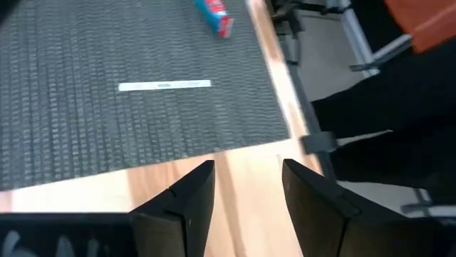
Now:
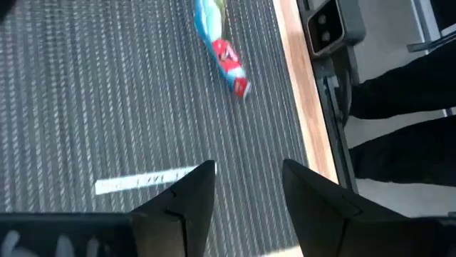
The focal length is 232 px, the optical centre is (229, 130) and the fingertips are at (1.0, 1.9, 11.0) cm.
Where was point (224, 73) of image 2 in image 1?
[212, 16]
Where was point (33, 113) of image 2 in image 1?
[72, 32]
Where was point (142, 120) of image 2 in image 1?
[154, 46]
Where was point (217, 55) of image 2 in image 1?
[206, 3]
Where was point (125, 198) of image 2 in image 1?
[143, 96]
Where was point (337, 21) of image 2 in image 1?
out of view
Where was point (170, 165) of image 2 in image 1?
[175, 78]
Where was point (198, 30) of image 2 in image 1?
out of view
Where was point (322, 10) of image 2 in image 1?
out of view
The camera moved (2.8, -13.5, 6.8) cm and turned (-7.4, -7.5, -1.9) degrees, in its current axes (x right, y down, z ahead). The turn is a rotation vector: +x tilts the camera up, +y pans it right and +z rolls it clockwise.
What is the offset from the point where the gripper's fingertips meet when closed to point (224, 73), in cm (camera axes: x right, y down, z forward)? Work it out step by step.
In image 1: (212, 16)
Lens distortion: small
Without the rotation = (212, 16) rotated by (7.4, 7.5, 1.9) degrees = (247, -24)
Parallax in y = -24 - 73 = -97 px
Pixels from centre = -24 - 130 = -154 px
Depth = (focal length · move down - pixels from centre · move ahead) / parallax = (232 · (-13.5) - (-154) · 6.8) / (-97) = (-3132 - (-1047.2)) / (-97) = -2084.8 / (-97) = 21.5 cm
Right of the camera = (x - centre x) · depth / focal length = (224 - 229) · 21.5 / 232 = -0.5 cm
Down from the camera = (y - centre y) · depth / focal length = (73 - 130) · 21.5 / 232 = -5.3 cm
From the fingertips = (right, down, depth) - fingertips = (-0.5, -5.3, 21.5) - (1.0, 1.9, 11.0) = (-1.5, -7.2, 10.5) cm
Between the fingers? no
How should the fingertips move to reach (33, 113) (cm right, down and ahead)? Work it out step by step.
In image 1: (72, 32)
Lens distortion: small
Without the rotation = (72, 32) rotated by (7.4, 7.5, 1.9) degrees = (108, -1)
Parallax in y = -1 - 113 = -114 px
Pixels from centre = -1 - 130 = -131 px
Depth = (focal length · move down - pixels from centre · move ahead) / parallax = (232 · (-13.5) - (-131) · 6.8) / (-114) = (-3132 - (-890.8)) / (-114) = -2241.2 / (-114) = 19.7 cm
Right of the camera ≈ -16.9 cm
Down from the camera ≈ -1.5 cm
From the fingertips = (right, down, depth) - fingertips = (-16.9, -1.5, 19.7) - (1.0, 1.9, 11.0) = (-17.9, -3.4, 8.7) cm
Between the fingers? no
